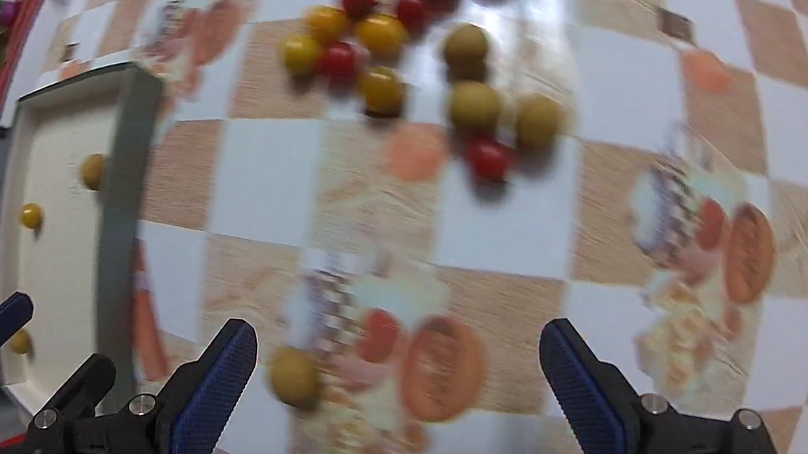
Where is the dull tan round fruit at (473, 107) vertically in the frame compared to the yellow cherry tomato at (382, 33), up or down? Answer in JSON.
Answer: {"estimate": "down"}
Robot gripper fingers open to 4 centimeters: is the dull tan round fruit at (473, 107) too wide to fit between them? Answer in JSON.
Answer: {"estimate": false}
